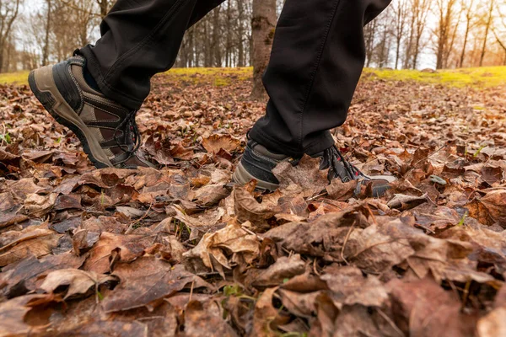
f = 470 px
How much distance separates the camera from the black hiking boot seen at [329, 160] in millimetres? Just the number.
783
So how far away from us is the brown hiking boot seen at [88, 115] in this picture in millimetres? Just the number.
868
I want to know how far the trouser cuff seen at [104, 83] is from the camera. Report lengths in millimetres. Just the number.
840
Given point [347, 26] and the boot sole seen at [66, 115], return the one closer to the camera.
point [347, 26]
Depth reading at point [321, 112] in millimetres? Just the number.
747
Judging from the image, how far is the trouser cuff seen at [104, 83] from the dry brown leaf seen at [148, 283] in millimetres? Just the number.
451
